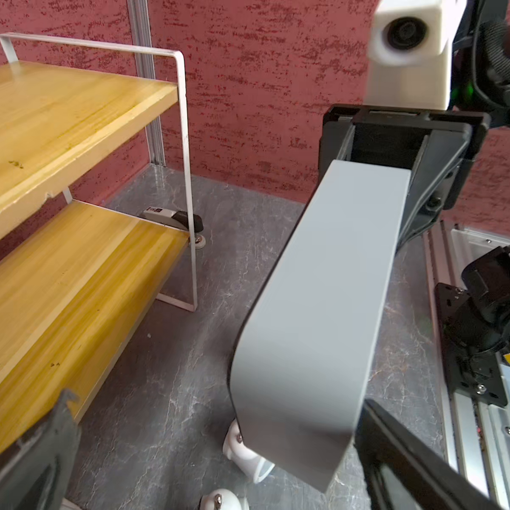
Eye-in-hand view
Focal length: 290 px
Would moving the gripper 40 mm in its pointing direction leave it still before the grey casing located at (318, 309)?
no
By how much, and which way, is the grey casing located at (318, 309) off to the side of the gripper? I need it in mm. Use signs: + is right.
36
